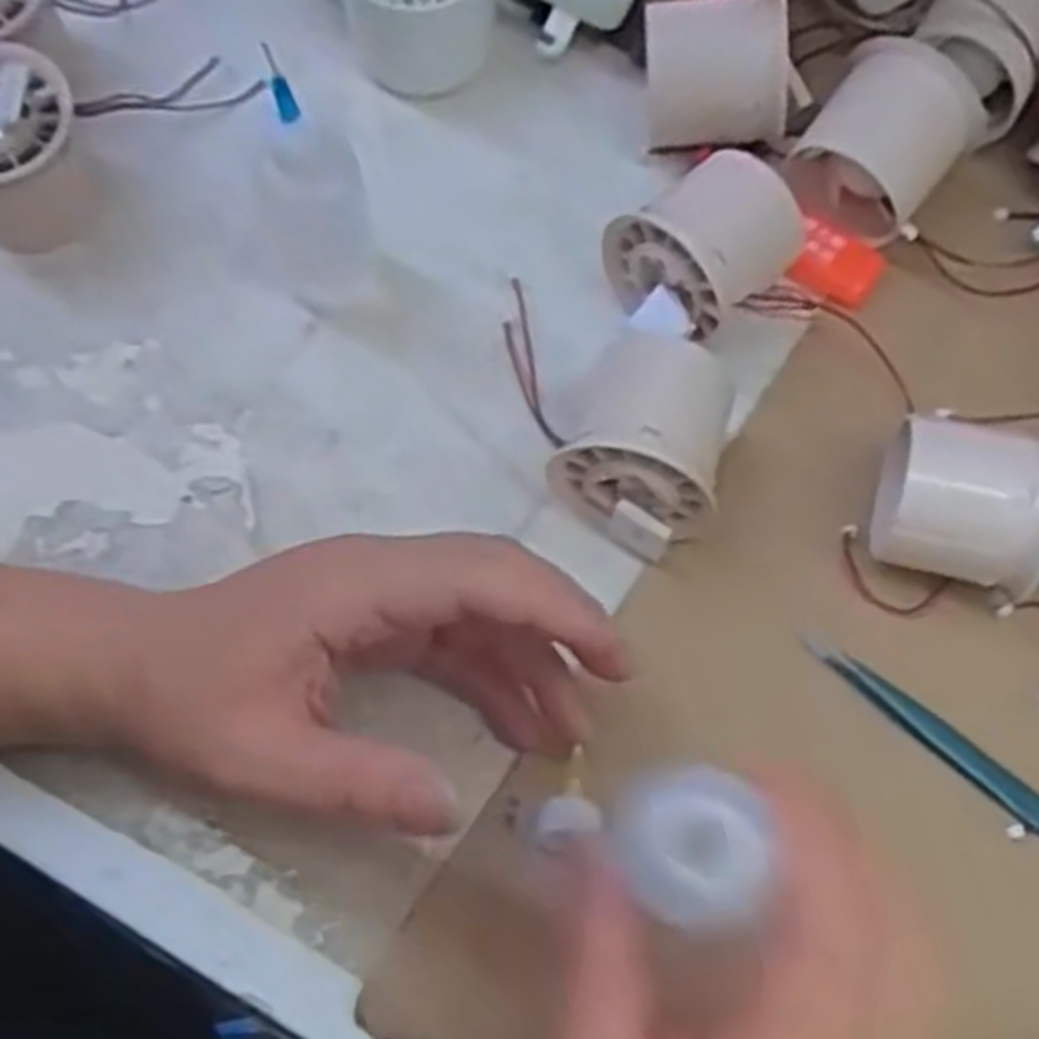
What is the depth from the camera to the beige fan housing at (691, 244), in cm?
42.4
